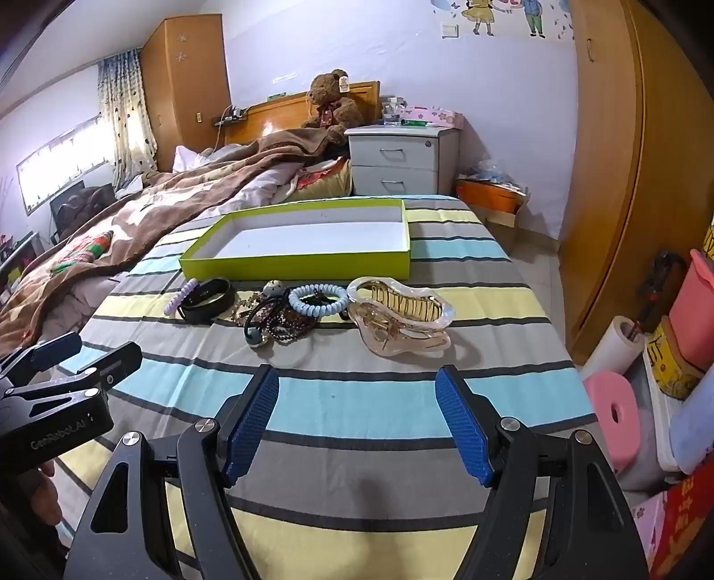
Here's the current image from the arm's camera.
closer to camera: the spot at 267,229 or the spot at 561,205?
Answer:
the spot at 267,229
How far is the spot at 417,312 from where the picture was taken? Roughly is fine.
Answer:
about 20cm
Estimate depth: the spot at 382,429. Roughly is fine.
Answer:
about 16cm
